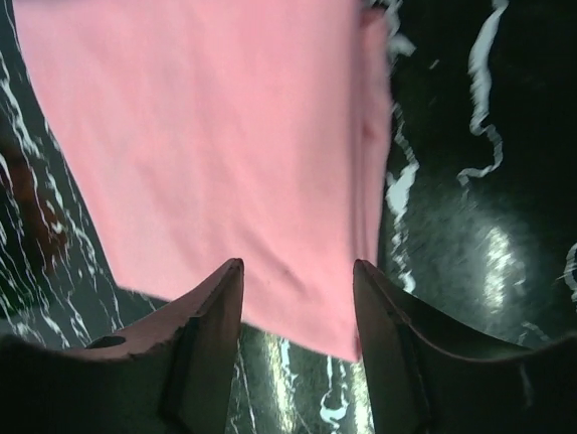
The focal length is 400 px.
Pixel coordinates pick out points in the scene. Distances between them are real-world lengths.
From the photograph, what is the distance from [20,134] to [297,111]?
281 millimetres

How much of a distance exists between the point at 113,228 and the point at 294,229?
154 millimetres

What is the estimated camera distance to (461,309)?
0.209 meters

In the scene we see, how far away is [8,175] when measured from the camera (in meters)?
0.378

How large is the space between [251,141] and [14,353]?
178 millimetres

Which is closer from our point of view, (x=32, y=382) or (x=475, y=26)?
(x=32, y=382)

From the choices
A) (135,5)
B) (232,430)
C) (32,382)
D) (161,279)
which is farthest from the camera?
(232,430)

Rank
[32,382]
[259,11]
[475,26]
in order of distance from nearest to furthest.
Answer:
[32,382]
[475,26]
[259,11]

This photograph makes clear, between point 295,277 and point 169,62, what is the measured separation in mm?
135

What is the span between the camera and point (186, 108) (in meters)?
0.218

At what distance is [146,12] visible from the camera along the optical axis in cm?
20.7

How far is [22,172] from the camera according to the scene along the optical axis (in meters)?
0.364

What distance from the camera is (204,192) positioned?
23.3cm

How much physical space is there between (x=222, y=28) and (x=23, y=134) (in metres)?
0.246

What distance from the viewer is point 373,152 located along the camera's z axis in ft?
0.632

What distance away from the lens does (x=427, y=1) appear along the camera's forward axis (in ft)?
0.539

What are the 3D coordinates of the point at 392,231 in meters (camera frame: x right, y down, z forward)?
(0.056, 0.008, 0.211)

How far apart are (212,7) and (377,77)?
87 millimetres

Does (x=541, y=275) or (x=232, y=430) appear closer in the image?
(x=541, y=275)

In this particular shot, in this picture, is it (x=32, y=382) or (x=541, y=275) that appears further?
(x=541, y=275)

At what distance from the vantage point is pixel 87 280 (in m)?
0.381

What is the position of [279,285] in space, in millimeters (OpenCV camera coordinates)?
(-5, 40, 229)

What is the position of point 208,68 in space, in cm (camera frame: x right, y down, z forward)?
(-4.1, -7.6, 20.3)
